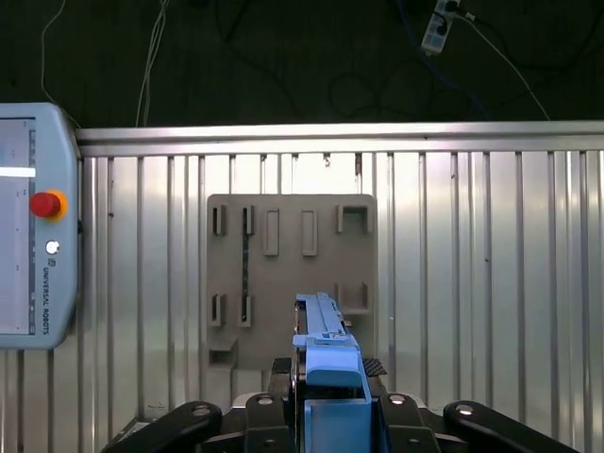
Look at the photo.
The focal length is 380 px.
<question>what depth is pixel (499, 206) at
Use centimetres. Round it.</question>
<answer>Around 46 centimeters.</answer>
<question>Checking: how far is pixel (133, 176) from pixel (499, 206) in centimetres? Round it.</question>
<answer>My estimate is 47 centimeters.</answer>
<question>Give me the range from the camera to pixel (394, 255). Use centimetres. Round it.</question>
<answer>The camera is 47 centimeters from pixel (394, 255).</answer>
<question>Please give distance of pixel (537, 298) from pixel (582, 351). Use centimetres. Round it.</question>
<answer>Straight line: 8 centimeters.</answer>
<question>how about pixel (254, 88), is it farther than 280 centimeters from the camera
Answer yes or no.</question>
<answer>No.</answer>
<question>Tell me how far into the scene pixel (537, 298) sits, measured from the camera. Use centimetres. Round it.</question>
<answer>Maybe 46 centimeters.</answer>
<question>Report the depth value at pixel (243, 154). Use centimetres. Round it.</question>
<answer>The depth is 48 centimeters.</answer>
